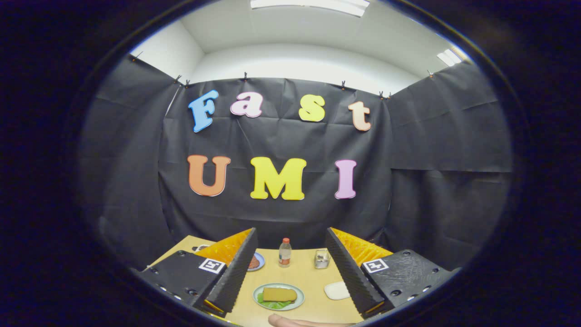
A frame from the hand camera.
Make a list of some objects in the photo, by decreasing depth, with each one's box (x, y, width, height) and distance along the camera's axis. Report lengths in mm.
- orange foam letter: [348, 101, 23, 30], 1011 mm
- yellow foam letter: [299, 94, 26, 28], 971 mm
- purple foam letter: [335, 160, 22, 39], 969 mm
- yellow foam letter: [250, 157, 56, 43], 944 mm
- purple foam letter: [230, 92, 33, 26], 923 mm
- blue foam letter: [188, 90, 30, 43], 893 mm
- orange foam letter: [187, 155, 44, 41], 853 mm
- plastic bottle: [279, 238, 12, 30], 578 mm

